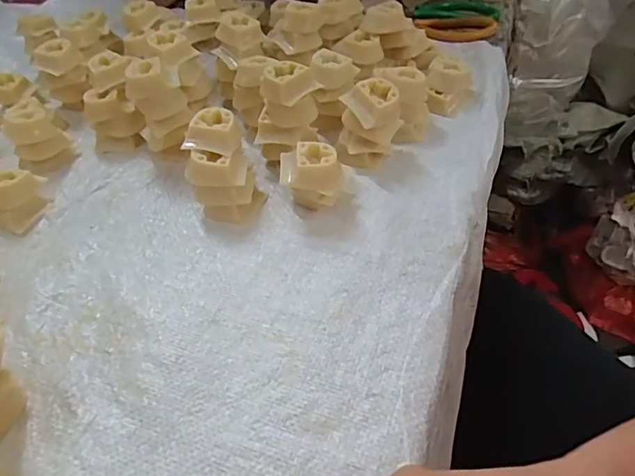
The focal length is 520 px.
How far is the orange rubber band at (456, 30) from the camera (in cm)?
60.7
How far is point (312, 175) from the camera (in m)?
0.38
